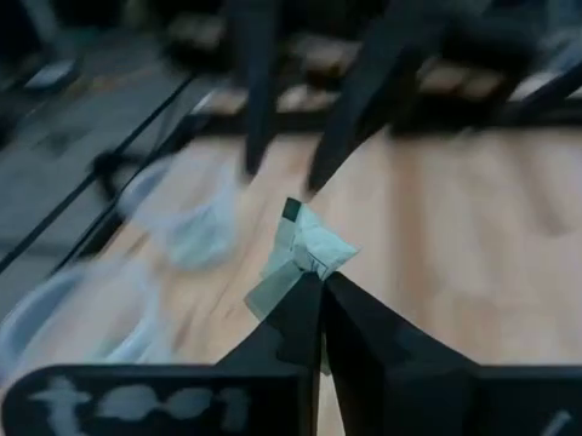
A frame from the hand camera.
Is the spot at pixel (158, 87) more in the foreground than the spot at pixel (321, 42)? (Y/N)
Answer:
N.
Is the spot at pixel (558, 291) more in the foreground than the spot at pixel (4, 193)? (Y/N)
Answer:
Y.
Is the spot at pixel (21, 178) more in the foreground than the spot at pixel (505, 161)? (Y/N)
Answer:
N.
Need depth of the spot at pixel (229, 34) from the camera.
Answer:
Around 18.3 centimeters.
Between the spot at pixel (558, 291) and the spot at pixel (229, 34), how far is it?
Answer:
Around 32.1 centimeters.
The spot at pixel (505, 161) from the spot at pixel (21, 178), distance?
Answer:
Around 278.8 centimeters.
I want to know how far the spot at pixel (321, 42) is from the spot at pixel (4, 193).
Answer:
Around 275.9 centimeters.
